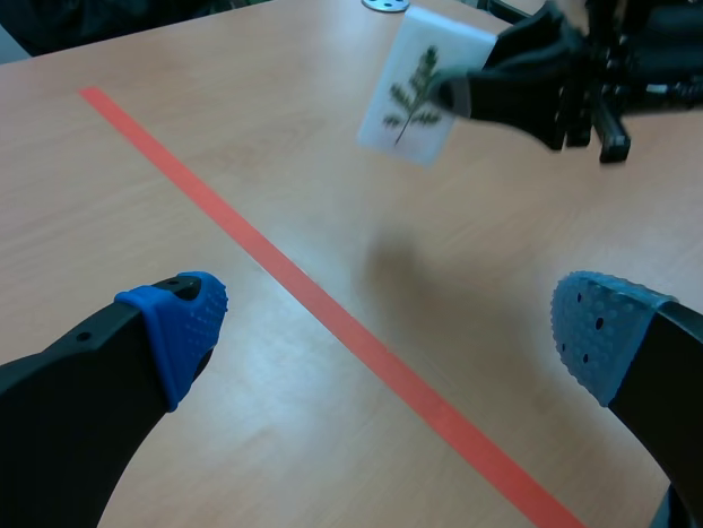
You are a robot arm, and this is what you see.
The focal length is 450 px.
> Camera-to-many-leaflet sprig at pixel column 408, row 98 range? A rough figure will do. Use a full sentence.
In camera coordinates, the many-leaflet sprig at pixel column 408, row 98 has a depth of 0.29m.
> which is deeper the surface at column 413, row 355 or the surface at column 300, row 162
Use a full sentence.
Of the surface at column 413, row 355 and the surface at column 300, row 162, the one sitting further away is the surface at column 300, row 162.
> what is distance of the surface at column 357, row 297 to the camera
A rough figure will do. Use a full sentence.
The surface at column 357, row 297 is at a depth of 0.31m.
